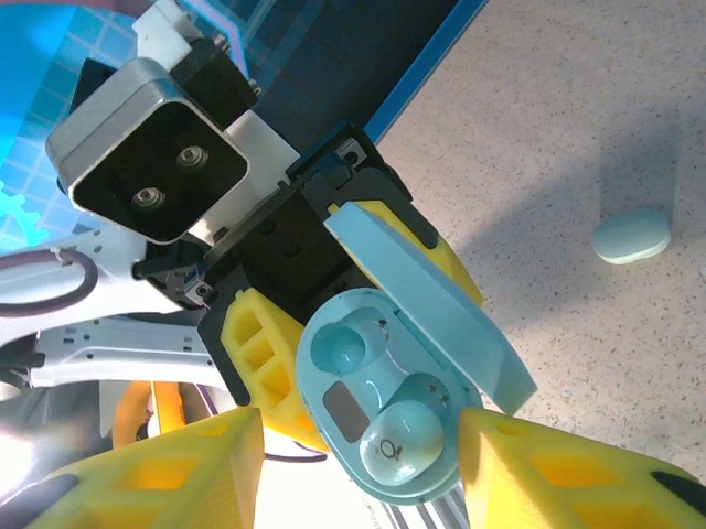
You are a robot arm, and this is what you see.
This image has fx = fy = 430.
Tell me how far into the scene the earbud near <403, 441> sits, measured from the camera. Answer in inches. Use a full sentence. From where the picture was taken, the earbud near <403, 441> is about 3.8 inches away.
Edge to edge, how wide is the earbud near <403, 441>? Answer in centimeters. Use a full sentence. The earbud near <403, 441> is roughly 2.1 centimeters across.
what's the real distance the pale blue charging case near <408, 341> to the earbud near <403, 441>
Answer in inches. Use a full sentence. The distance separating the pale blue charging case near <408, 341> and the earbud near <403, 441> is roughly 1.0 inches.
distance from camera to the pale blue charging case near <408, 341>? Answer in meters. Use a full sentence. The camera sees the pale blue charging case near <408, 341> at a depth of 0.111 meters.
